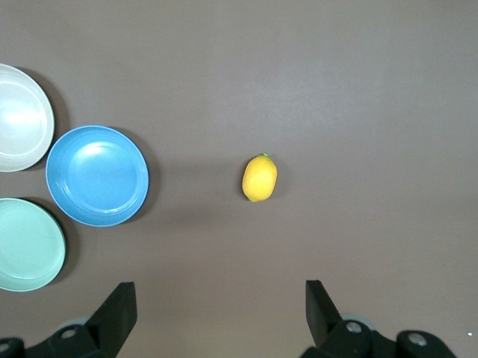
Which would hide a larger part of the camera image when carried close to the lens, the blue plate at pixel x=96, y=175 or the lemon?
the blue plate
Scanned at equal distance, which of the blue plate at pixel x=96, y=175 or the lemon would fill more pixels of a time-of-flight sensor's image?
the blue plate
